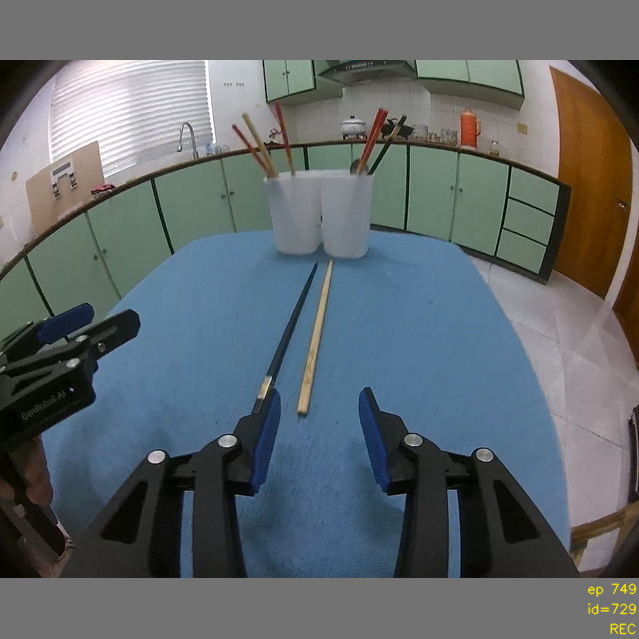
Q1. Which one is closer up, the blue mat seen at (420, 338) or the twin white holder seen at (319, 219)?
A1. the blue mat

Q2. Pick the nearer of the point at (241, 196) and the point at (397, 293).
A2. the point at (397, 293)

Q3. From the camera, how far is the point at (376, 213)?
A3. 178.0 cm

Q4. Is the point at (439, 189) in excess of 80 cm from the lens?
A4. yes

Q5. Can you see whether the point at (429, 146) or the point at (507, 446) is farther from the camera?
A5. the point at (429, 146)

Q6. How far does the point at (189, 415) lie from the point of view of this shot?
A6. 16.3 cm

